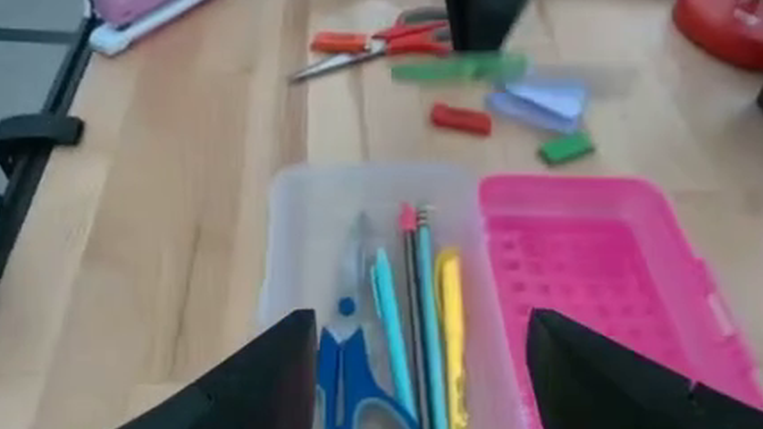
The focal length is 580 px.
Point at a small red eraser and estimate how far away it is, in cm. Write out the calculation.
Location: (452, 118)
Endpoints: (430, 114), (490, 124)
Span in pixels = √((490 − 430)² + (124 − 114)²) = 61 px
True span ≈ 4.9 cm
Distance = focal length × true span ÷ span in pixels = 580 × 4.9 ÷ 61 = 46.6 cm
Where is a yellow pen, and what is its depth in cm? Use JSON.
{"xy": [447, 265], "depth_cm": 36.3}
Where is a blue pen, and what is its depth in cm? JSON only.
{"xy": [440, 426], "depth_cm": 30.4}
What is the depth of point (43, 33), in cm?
181.2
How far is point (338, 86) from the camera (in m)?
0.487
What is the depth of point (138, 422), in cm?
6.4
